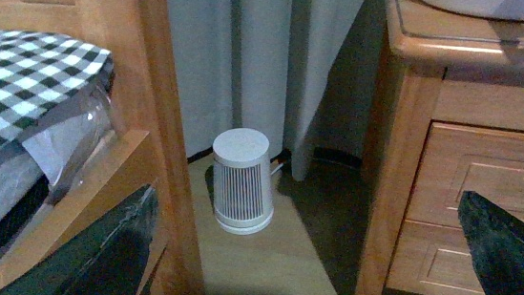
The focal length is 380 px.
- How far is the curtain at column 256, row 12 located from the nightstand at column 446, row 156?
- around 45.6 centimeters
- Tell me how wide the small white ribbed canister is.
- around 11.9 centimeters
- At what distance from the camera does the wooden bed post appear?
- around 38.6 centimeters
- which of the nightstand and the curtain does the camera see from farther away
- the curtain
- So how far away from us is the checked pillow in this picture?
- around 29.5 centimeters
